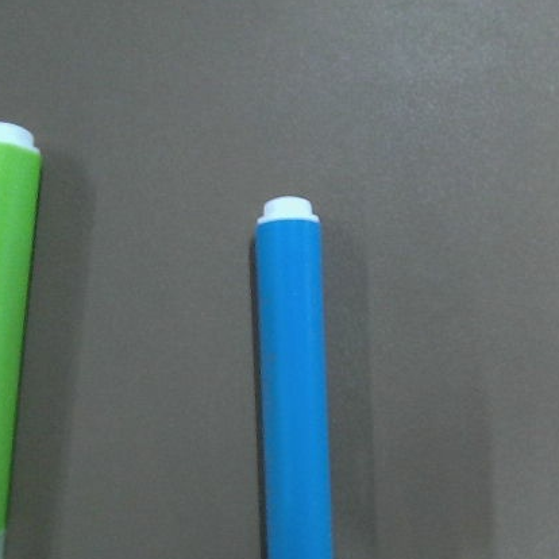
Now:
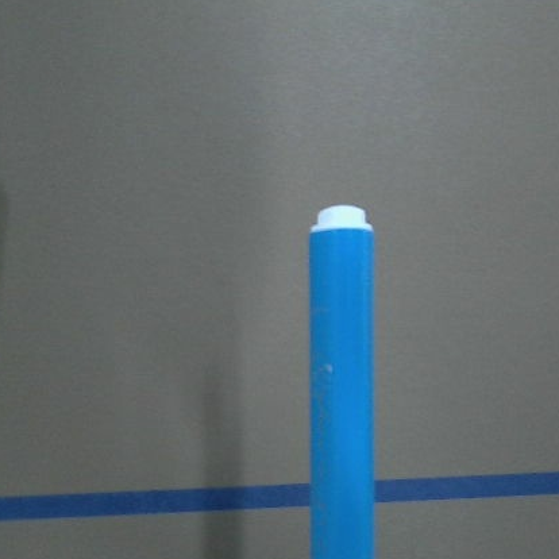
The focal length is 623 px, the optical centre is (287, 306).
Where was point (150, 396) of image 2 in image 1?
[372, 539]
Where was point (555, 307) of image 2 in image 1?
out of view
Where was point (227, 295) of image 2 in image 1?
[506, 365]
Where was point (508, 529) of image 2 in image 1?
out of view
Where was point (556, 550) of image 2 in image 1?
out of view
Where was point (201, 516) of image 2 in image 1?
out of view
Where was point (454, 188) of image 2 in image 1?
out of view
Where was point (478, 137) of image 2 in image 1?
out of view
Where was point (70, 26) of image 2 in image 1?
out of view
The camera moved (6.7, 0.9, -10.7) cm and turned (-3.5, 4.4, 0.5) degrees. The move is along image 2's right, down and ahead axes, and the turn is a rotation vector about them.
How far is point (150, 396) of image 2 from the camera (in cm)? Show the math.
In image 1: (372, 539)
Lens distortion: small
With the camera's turn undone = (372, 539) rotated by (3.5, -4.4, -0.5) degrees = (324, 494)
Disparity in x = 324 − 150 = 174 px
Pixels from centre = 324 − 287 = 37 px
Depth = (focal length × move right − pixels from centre × move ahead) / disparity = (623 × 6.7 − 37 × (-10.7)) / 174 = (4174.1 − (-395.9)) / 174 = 4570 / 174 = 26.3 cm
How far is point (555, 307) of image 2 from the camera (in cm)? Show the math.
In image 1: out of view, so can't triangulate
Depth by eye ≈ 27.4 cm
